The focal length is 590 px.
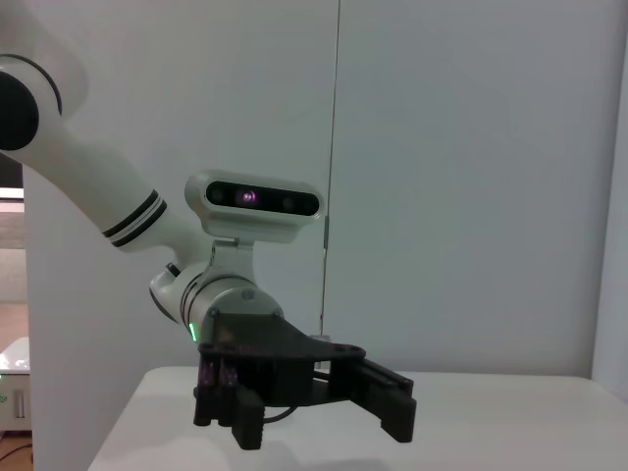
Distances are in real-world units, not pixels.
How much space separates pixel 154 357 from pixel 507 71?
0.602 metres

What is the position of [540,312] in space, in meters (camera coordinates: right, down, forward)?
(0.305, 0.104, 0.832)

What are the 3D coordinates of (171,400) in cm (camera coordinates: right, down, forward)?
(-16.8, 18.5, 67.5)

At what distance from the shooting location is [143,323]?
0.804 m

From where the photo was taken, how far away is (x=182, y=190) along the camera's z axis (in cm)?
77.2

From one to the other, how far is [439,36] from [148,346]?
1.830 feet

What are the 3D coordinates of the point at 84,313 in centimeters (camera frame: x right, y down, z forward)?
(-31.4, 10.2, 80.0)

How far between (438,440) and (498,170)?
364 millimetres

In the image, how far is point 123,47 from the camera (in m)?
0.735

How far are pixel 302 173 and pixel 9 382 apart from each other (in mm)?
1859

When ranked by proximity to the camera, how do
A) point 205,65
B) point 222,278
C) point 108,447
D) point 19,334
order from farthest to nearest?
point 19,334, point 205,65, point 108,447, point 222,278

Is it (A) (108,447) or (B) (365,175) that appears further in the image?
(B) (365,175)

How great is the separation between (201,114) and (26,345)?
6.670 ft

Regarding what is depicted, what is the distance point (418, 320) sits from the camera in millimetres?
822

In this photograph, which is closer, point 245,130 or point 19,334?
point 245,130

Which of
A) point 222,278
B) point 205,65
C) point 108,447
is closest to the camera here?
point 222,278

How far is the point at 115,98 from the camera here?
0.746 m

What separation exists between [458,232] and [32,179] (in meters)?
0.560

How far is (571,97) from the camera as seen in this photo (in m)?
0.782

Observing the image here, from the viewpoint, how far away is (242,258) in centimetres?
43.7

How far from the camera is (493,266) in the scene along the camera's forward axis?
81.5 cm

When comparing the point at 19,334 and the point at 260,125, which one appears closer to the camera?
the point at 260,125

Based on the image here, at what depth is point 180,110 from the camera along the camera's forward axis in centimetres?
75.2
